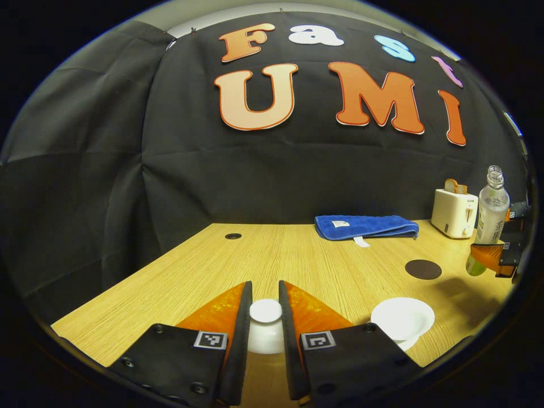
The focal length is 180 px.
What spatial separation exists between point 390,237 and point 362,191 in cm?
21.4

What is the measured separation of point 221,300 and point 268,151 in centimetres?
59.4

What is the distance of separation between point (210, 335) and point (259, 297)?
24.3 cm

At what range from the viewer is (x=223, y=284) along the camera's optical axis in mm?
314

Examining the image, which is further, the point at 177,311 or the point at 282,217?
the point at 282,217

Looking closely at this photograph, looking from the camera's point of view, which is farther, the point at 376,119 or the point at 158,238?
the point at 158,238

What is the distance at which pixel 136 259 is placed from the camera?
0.53 metres

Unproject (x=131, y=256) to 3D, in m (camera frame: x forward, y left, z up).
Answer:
(0.507, 0.529, -0.226)

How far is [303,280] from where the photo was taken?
33.2cm

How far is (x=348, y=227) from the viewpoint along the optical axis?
1.867 ft

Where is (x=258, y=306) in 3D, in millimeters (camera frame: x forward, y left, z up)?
(104, 8, -79)

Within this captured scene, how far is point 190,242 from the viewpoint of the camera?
53.0 cm

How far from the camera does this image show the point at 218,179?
0.67 m

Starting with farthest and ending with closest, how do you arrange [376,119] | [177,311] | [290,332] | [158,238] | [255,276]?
[158,238], [376,119], [255,276], [177,311], [290,332]

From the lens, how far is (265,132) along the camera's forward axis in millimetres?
600

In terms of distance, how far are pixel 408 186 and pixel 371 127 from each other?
0.961 ft

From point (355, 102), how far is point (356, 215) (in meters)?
0.48

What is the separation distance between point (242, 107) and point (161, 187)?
0.48m

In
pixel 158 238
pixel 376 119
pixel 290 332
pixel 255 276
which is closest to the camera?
pixel 290 332

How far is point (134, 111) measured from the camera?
46.0 centimetres

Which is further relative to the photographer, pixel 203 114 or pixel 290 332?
pixel 203 114

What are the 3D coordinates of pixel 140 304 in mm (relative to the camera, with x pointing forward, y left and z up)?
(200, 222, -194)

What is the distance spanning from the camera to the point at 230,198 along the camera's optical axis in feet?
2.29
